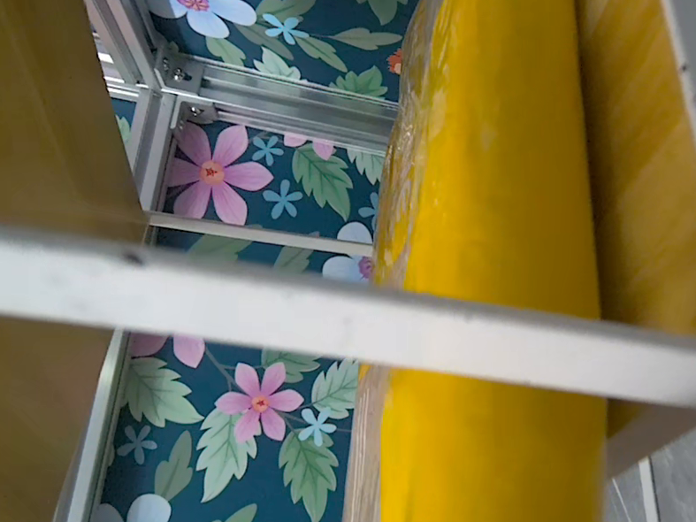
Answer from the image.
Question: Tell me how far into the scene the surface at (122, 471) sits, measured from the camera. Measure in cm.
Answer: 53.9 cm

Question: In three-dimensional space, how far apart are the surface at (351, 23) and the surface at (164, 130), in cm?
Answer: 19.6 cm

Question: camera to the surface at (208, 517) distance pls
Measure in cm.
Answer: 53.4 cm

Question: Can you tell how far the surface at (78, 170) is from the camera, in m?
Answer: 0.299 m

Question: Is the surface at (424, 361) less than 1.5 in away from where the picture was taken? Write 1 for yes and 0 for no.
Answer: 0

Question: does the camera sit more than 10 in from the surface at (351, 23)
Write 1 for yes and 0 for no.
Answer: 1

